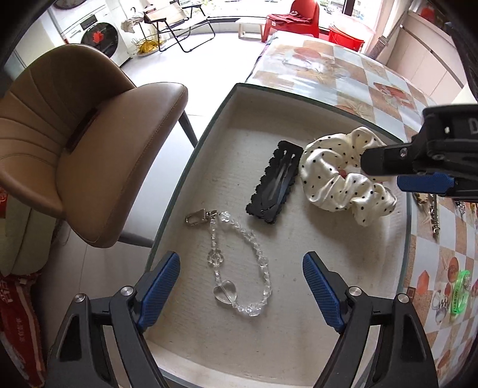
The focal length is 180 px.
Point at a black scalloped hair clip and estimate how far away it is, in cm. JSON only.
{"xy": [273, 185], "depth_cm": 16.1}
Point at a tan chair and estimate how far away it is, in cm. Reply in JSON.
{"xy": [90, 155], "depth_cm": 35.8}
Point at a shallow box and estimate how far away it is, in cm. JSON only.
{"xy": [239, 89], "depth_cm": 17.6}
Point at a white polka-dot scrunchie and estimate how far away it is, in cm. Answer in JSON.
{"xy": [335, 179], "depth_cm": 14.1}
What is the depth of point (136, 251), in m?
0.735
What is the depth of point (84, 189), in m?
0.329
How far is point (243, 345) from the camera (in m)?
0.127
